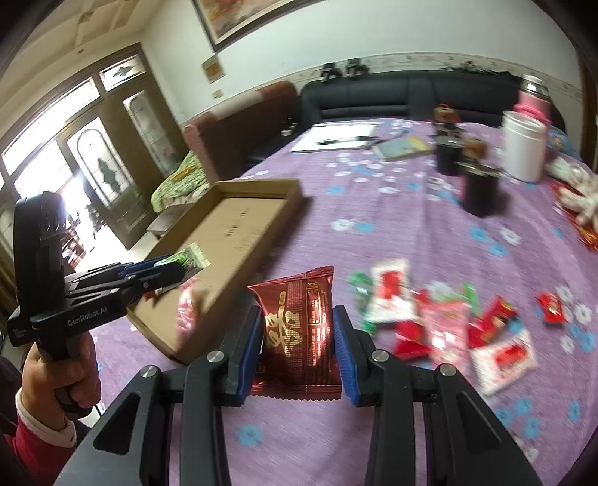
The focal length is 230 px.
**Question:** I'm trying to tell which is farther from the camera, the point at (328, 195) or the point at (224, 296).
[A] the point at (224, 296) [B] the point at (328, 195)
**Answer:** [B]

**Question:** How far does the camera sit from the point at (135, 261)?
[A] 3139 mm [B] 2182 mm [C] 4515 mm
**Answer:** [B]

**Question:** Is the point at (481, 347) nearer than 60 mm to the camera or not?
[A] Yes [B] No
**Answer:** [B]

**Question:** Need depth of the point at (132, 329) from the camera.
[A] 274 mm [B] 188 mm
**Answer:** [A]

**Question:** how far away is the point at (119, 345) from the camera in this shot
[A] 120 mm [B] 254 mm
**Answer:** [B]

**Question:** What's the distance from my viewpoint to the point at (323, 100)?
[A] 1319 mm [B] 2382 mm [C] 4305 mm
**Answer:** [A]

